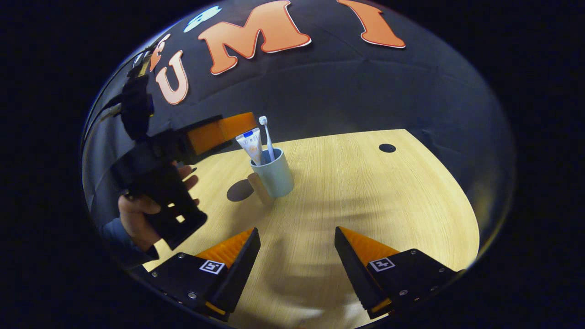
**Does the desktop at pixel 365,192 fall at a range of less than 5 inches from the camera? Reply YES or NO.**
NO.

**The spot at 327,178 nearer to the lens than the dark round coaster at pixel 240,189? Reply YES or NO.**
YES.

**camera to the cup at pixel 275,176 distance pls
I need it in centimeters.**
The cup at pixel 275,176 sits about 29.3 centimeters away.

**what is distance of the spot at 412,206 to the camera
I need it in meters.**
That's 0.191 meters.

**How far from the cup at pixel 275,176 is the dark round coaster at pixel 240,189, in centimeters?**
Roughly 15.7 centimeters in a straight line.

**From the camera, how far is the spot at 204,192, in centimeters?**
Maybe 43.1 centimeters.

